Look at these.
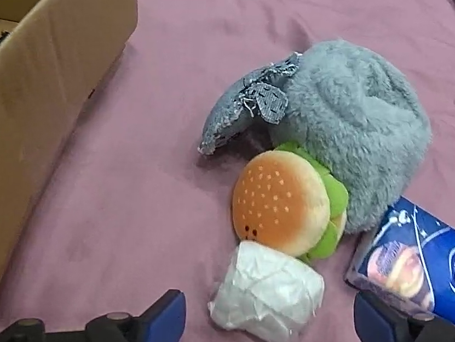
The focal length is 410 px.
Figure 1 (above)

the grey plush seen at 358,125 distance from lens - 17.0 centimetres
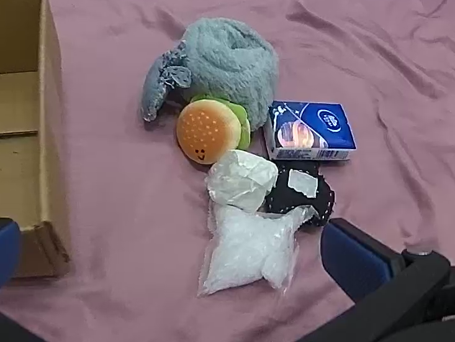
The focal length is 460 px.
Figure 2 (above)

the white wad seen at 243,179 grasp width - 4.5 centimetres
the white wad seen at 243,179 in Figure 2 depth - 30.9 centimetres
